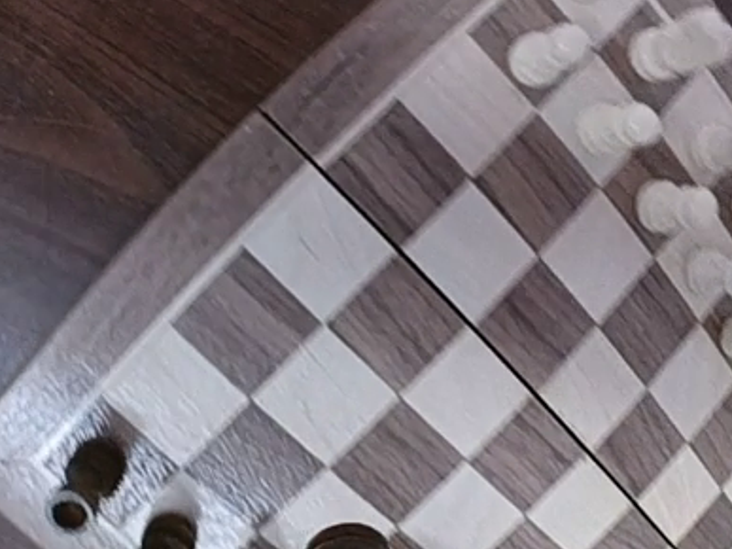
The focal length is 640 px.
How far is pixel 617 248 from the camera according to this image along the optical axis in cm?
18.9

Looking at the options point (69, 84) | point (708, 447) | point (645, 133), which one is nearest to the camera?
point (645, 133)

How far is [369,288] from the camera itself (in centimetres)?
17.7

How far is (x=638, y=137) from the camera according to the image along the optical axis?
0.160 meters

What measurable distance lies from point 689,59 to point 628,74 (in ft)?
0.083

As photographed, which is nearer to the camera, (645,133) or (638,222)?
(645,133)

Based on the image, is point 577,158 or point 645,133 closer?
point 645,133

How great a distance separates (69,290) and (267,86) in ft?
0.294

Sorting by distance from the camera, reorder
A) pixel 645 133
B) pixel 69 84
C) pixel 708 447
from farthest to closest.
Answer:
pixel 708 447
pixel 69 84
pixel 645 133

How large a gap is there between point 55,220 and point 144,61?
5.7 cm

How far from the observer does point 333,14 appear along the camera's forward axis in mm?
193

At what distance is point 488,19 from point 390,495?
14.3 cm

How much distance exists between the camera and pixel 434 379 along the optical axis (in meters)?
0.183

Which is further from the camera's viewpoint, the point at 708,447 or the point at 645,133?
the point at 708,447

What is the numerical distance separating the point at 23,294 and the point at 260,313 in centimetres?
8.1

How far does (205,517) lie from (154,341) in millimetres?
55

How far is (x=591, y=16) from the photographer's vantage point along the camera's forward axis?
18.1 centimetres

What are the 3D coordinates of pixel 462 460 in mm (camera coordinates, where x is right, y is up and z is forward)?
(29, -56, 188)

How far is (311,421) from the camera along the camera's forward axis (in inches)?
7.03

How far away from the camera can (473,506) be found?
19.0cm

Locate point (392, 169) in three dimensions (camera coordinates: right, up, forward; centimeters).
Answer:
(0.7, 2.9, 17.5)

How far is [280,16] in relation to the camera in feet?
0.624

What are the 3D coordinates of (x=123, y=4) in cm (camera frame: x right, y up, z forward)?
(-7.6, 8.6, 18.1)
